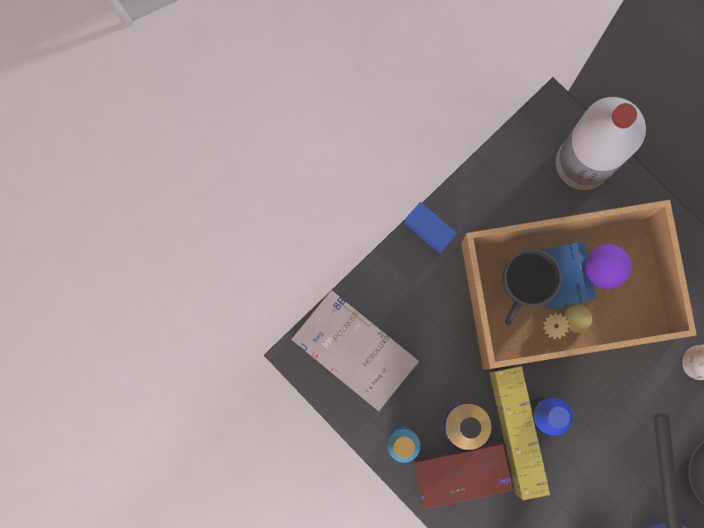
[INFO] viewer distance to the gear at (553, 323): 5.5 ft
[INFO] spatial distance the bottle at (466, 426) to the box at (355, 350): 0.7 ft
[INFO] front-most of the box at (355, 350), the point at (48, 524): the box at (355, 350)
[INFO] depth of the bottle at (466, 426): 5.1 ft
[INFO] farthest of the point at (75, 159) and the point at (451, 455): the point at (75, 159)
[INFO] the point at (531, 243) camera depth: 5.7 ft
